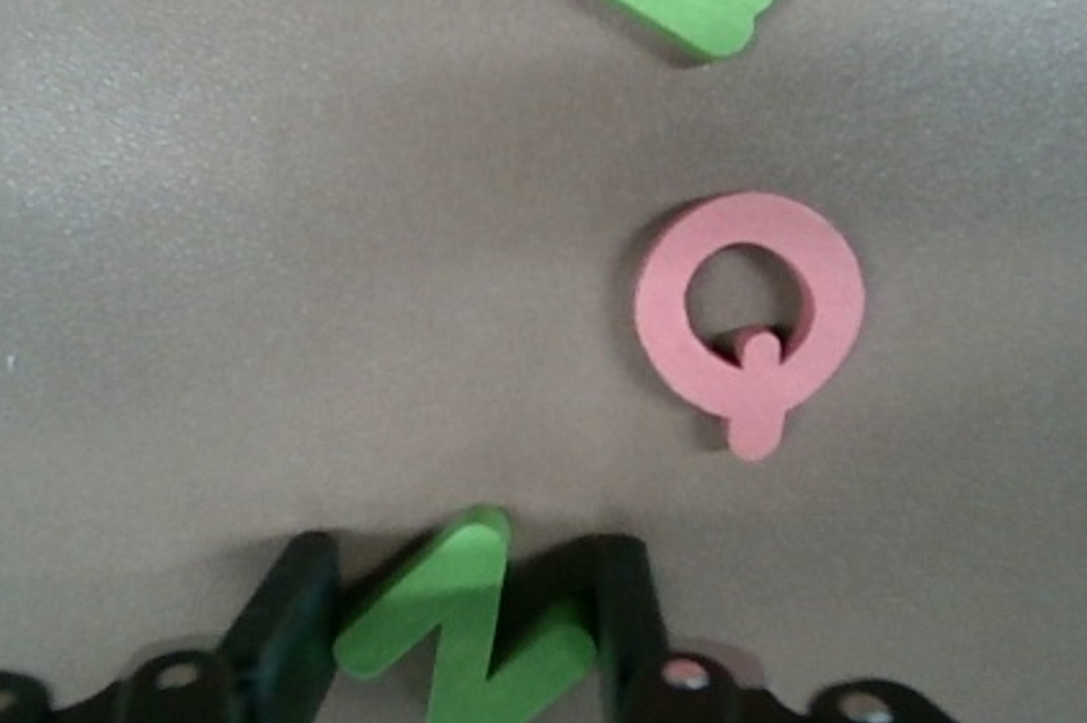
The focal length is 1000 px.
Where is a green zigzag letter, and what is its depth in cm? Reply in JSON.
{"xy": [478, 657], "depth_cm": 15.0}
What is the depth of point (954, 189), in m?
0.150
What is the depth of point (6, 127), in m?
0.149
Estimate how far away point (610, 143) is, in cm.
14.9
